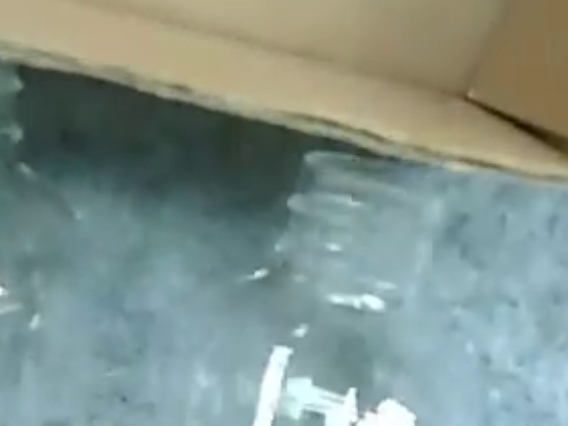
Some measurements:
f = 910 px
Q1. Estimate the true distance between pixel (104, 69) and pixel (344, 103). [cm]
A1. About 2.6 centimeters.

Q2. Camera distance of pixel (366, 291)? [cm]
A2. About 13.2 centimeters.

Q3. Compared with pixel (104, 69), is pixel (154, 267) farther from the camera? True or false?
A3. True.

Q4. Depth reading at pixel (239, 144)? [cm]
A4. About 12.7 centimeters.

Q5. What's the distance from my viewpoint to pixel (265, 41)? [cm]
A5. About 12.2 centimeters.

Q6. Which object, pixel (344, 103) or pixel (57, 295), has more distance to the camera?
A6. Pixel (57, 295).

